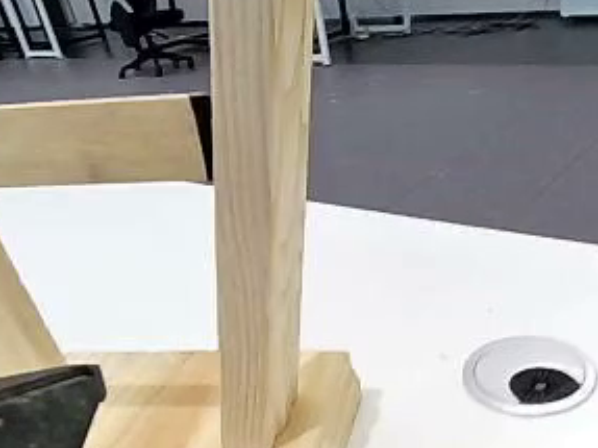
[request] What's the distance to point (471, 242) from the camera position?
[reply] About 390 millimetres.
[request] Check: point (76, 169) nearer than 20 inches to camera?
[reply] Yes.
